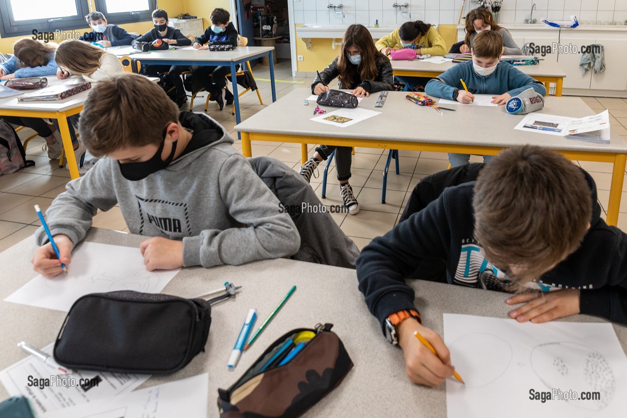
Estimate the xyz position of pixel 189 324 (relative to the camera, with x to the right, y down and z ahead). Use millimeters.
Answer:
(-214, 199, 786)

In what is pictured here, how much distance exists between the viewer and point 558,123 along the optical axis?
6.66 feet

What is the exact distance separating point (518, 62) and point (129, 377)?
12.2ft

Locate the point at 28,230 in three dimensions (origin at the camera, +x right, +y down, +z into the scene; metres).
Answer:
(-1.68, 0.13, 2.68)

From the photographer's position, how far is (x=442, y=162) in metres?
3.58

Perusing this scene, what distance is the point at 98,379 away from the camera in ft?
2.49

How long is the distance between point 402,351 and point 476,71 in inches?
90.2

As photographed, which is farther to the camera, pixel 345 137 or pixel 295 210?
pixel 345 137

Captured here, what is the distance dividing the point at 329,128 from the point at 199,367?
1476 mm

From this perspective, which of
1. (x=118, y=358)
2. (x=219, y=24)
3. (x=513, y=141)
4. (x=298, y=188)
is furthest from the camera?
(x=219, y=24)

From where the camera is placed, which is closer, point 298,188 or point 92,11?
point 298,188

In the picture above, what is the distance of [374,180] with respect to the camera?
3250 mm

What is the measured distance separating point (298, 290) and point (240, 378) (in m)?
0.27

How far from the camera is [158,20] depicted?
17.7 ft

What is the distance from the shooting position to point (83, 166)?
357 centimetres

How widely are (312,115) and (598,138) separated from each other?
49.3 inches

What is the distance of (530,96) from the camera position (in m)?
2.19

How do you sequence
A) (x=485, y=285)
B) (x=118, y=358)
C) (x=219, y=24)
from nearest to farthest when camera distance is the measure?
(x=118, y=358)
(x=485, y=285)
(x=219, y=24)

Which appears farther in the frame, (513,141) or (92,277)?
(513,141)

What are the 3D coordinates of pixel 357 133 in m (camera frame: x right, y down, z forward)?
(0.19, -0.33, 1.99)

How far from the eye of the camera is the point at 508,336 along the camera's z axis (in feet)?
2.69

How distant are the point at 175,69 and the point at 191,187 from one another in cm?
462

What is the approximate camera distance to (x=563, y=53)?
528cm
